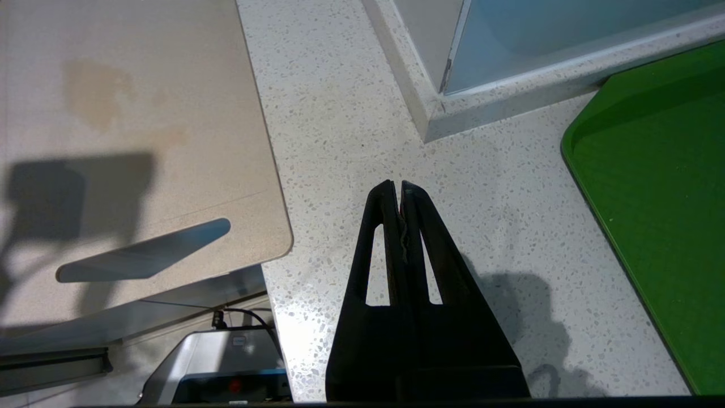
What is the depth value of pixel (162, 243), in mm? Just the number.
322
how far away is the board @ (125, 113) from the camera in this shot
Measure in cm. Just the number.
37.5
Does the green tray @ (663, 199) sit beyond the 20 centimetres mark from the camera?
Yep
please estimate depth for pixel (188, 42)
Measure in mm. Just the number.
410
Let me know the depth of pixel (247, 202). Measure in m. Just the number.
0.332
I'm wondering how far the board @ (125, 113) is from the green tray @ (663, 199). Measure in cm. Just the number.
52.3
